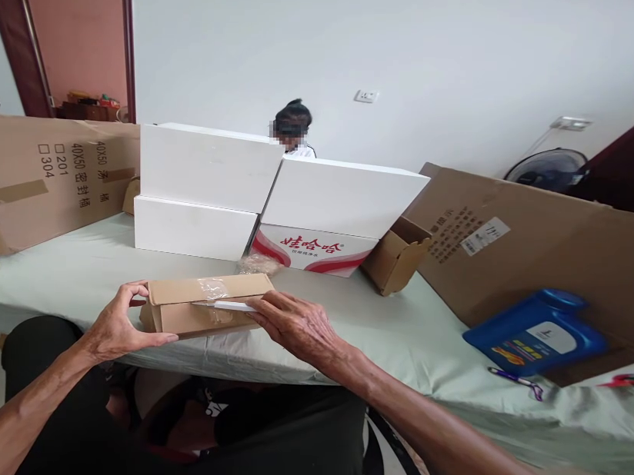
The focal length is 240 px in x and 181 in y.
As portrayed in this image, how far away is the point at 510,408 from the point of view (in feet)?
2.033

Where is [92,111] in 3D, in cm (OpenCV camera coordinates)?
(-419.7, -336.4, 370.8)

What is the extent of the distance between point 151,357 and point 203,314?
11.19 inches

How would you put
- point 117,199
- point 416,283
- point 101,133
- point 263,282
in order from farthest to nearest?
point 416,283 > point 117,199 > point 101,133 > point 263,282

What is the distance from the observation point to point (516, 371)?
2.323ft

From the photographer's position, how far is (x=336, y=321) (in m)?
0.671

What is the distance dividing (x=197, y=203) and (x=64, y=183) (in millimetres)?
417

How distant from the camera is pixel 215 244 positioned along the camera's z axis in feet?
2.193

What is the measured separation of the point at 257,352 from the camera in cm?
47.0

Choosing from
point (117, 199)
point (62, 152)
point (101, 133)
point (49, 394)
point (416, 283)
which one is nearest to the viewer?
point (49, 394)

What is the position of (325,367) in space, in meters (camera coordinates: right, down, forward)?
(0.010, 0.203, 0.300)

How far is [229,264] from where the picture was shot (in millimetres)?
717

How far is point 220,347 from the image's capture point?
17.38 inches

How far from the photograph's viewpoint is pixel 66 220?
0.552 m

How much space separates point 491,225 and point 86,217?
122.8cm

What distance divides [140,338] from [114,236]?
0.622m

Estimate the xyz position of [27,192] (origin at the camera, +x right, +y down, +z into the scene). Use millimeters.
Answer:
(-699, -163, 399)

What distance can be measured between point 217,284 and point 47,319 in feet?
1.250

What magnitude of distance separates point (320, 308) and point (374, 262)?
53.9cm

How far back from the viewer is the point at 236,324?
0.344 m

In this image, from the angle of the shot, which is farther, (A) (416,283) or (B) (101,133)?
(A) (416,283)

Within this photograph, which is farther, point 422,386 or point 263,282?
point 422,386
